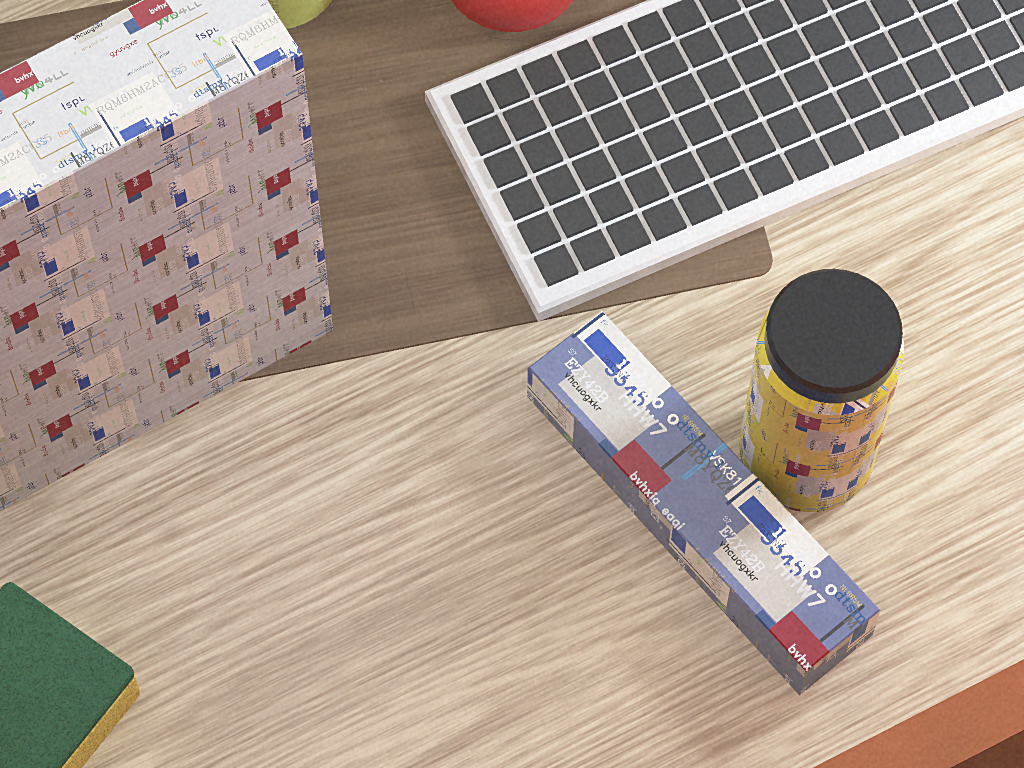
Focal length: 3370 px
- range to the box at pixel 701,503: 5.0ft
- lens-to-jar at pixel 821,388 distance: 4.7ft
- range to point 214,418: 5.2ft
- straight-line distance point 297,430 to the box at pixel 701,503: 0.6ft
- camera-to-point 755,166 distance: 5.3ft
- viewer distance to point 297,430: 5.2ft
